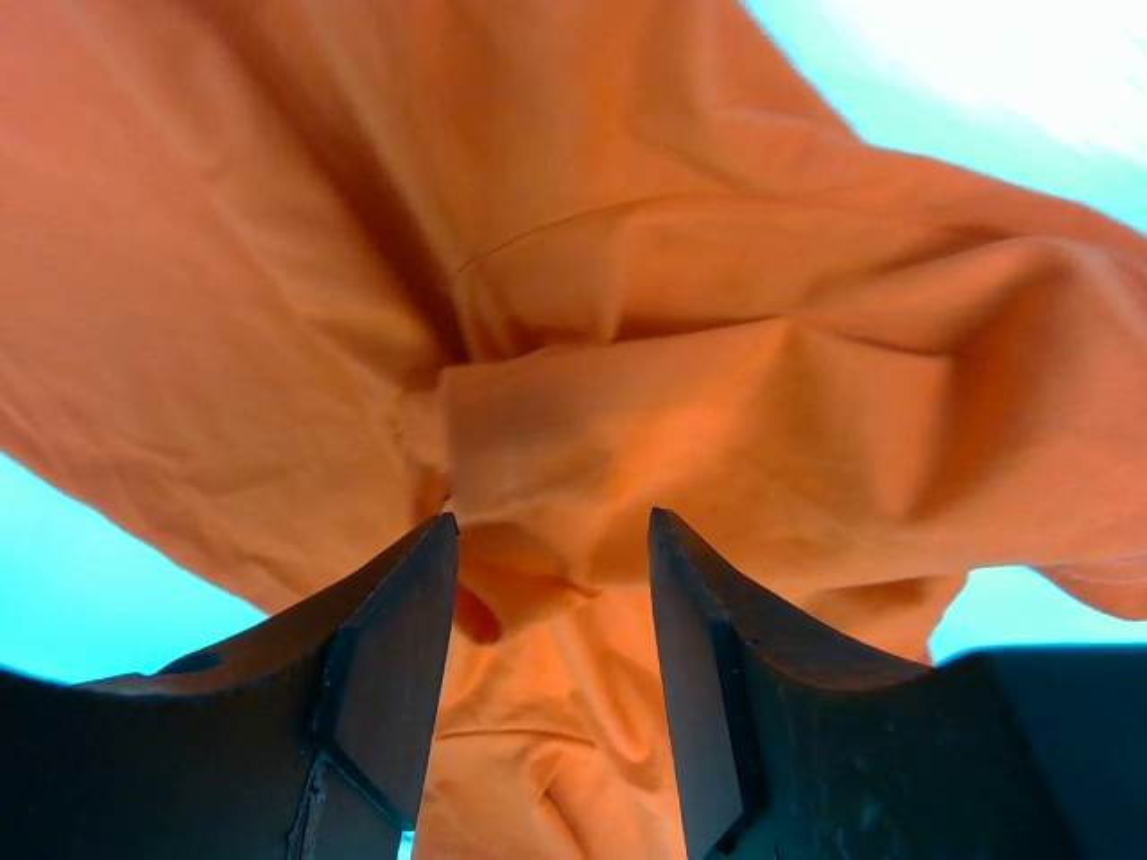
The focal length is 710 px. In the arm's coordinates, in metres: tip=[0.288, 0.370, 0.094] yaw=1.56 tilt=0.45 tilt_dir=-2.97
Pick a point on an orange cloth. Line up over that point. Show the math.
Orange cloth: at (551, 269)
Where the gripper would land: (561, 483)
Offset right in the image ≈ -0.004 m
Offset up in the image ≈ 0.047 m
Image right, in the arm's axes = (cos(yaw), sin(yaw)) = (cos(1.56), sin(1.56)) = (0.011, 1.000)
Image up, in the arm's axes = (-sin(yaw), cos(yaw)) = (-1.000, 0.011)
Move = offset right × image right + offset up × image up = -0.004 × (0.011, 1.000) + 0.047 × (-1.000, 0.011) = (-0.047, -0.003) m
New position = tip + move = (0.288, 0.370) + (-0.047, -0.003) = (0.241, 0.367) m
Distance to move = √((-0.047)² + (-0.003)²) = 0.047 m
Lined up already (within 0.02 m)? 0.047 ≥ 0.02, so no
